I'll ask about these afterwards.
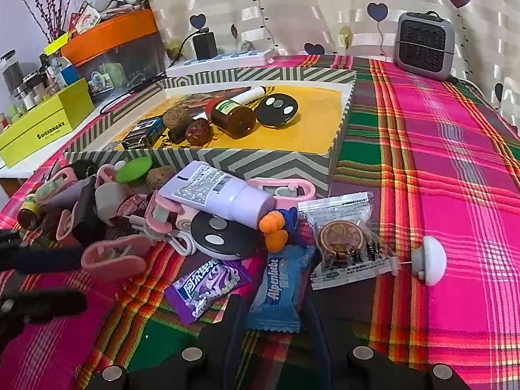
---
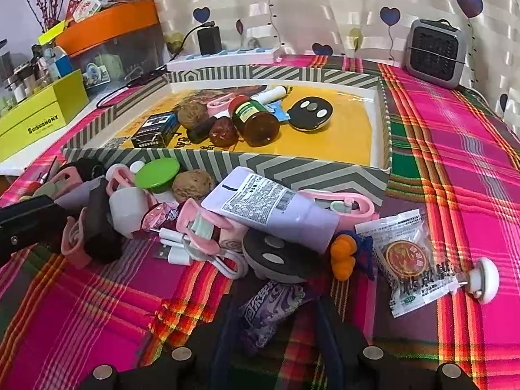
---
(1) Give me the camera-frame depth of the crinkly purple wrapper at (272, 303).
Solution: Roughly 11.9 cm.
